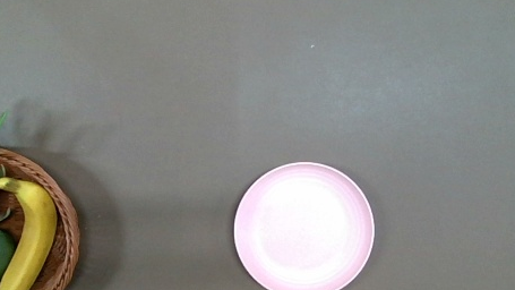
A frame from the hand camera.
Would turning the camera to the right make the yellow banana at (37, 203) drift toward the edge of the frame? yes
To find the yellow banana in a copy of this photo rotated 180 degrees, should you look on the left or right? right
